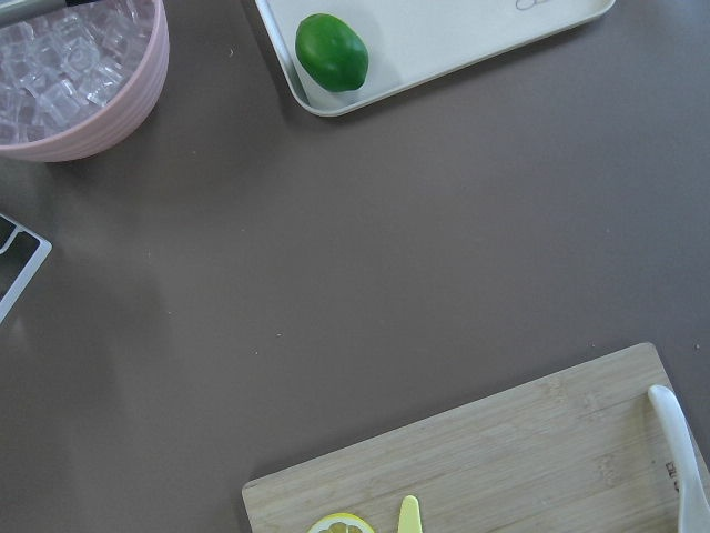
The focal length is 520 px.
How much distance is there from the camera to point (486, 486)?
0.374 meters

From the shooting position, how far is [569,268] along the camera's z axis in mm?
419

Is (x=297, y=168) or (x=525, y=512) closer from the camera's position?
(x=525, y=512)

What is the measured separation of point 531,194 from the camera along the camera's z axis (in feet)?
1.417

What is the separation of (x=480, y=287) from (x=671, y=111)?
0.229 metres

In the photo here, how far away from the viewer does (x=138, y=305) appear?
0.421m

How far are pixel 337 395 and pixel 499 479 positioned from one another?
0.133 m

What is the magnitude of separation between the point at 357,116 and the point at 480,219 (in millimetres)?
139

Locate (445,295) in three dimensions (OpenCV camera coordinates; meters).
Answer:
(0.073, 0.021, 0.417)

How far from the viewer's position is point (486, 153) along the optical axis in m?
0.440

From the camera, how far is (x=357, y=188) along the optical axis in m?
0.436

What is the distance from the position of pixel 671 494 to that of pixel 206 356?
1.184ft

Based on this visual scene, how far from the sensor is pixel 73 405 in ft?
1.331

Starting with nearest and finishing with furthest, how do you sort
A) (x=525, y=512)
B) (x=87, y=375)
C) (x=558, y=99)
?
(x=525, y=512), (x=87, y=375), (x=558, y=99)

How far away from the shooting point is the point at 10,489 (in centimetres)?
39.4

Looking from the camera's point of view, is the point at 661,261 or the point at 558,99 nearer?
the point at 661,261

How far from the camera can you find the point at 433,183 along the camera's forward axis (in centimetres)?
43.6

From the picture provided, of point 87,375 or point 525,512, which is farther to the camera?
point 87,375

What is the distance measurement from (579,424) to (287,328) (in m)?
0.233

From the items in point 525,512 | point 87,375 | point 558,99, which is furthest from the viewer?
point 558,99

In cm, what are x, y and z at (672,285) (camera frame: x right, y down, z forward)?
(25.6, 1.3, 41.5)

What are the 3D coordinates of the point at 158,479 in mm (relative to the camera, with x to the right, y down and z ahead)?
(-151, 160, 394)

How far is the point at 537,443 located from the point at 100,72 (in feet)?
1.409
